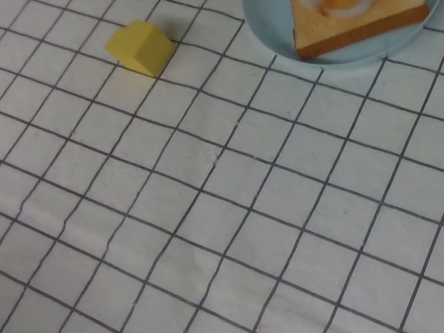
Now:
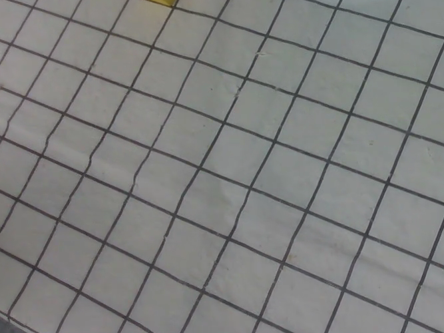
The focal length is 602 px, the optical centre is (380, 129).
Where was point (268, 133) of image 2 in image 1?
[244, 201]
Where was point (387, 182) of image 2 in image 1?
[360, 251]
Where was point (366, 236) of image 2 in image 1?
[338, 305]
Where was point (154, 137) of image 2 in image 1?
[129, 203]
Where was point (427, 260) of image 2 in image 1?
[398, 330]
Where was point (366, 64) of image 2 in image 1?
[342, 136]
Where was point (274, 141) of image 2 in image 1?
[250, 209]
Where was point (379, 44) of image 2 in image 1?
[355, 117]
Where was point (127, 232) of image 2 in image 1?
[97, 298]
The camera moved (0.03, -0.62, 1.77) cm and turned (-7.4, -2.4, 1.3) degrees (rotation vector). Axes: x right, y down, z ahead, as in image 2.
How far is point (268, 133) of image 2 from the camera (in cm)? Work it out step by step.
Match in image 1: (244, 201)
Lens distortion: small
Without the rotation = (244, 201) rotated by (7.4, 2.4, -1.3) degrees = (272, 125)
Parallax in y = 125 - 133 = -8 px, too small to triangulate
Depth by eye ~ 48.1 cm
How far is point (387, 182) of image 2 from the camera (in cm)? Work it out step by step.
Match in image 1: (360, 251)
Lens distortion: small
Without the rotation = (360, 251) rotated by (7.4, 2.4, -1.3) degrees = (387, 172)
Parallax in y = 172 - 182 = -10 px
Pixels from centre = 172 - 129 = 43 px
Depth = (focal length * move down - pixels from centre * move ahead) / parallax = (602 * (-0.62) - 43 * 1.77) / (-10) = (-373.24 - 76.11) / (-10) = -449.35 / (-10) = 44.9 cm
